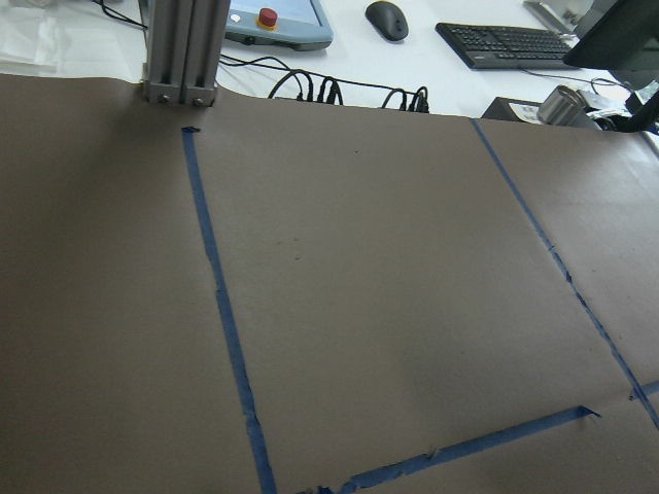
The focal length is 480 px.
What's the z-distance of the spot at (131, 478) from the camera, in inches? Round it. 11 in
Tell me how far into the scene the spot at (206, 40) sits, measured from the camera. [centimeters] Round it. 43 cm
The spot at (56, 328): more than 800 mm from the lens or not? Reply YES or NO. NO
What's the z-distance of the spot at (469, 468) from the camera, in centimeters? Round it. 37 cm
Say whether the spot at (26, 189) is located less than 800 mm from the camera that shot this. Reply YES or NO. YES
